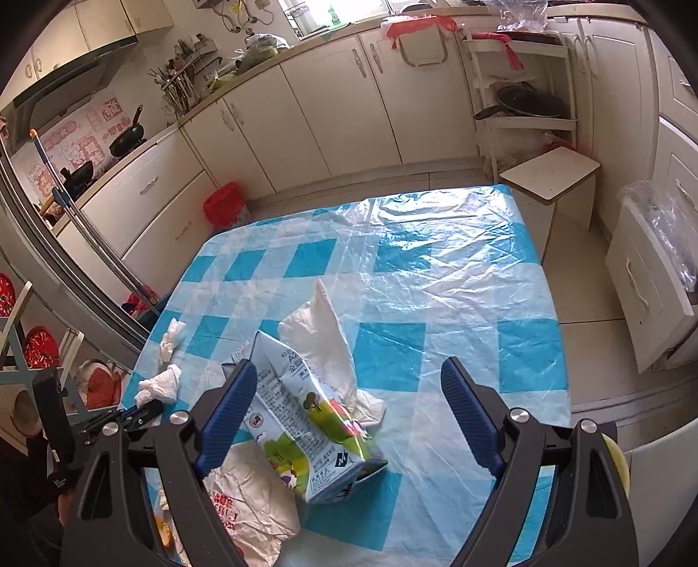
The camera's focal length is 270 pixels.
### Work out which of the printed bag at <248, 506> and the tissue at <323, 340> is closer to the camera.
the printed bag

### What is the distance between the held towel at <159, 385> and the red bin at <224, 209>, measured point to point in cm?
about 130.5 centimeters

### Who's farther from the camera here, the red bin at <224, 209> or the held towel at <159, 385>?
the red bin

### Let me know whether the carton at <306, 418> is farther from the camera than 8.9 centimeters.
yes

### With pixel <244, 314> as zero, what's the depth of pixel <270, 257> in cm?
about 5.1 centimeters

